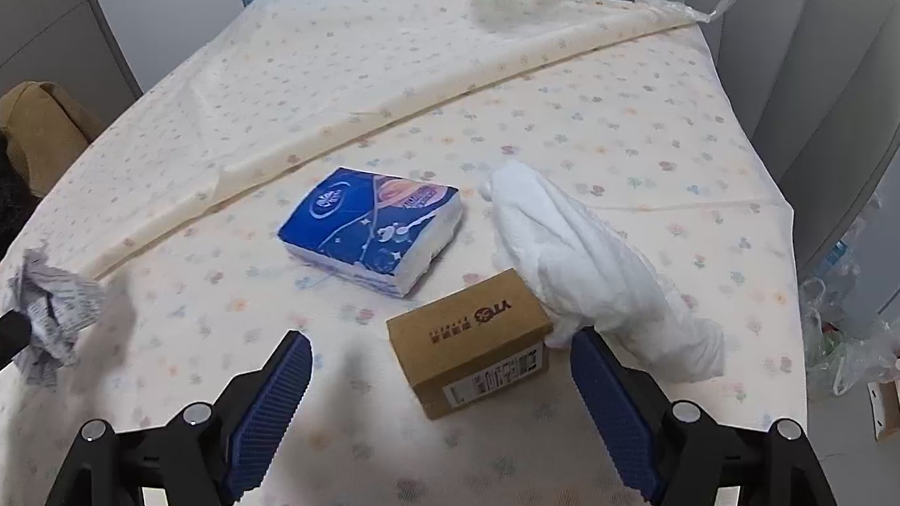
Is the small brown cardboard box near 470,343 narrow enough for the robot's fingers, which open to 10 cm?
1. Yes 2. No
1

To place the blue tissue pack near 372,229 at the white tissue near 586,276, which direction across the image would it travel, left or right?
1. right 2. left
1

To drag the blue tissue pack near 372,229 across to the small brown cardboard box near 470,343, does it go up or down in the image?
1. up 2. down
2

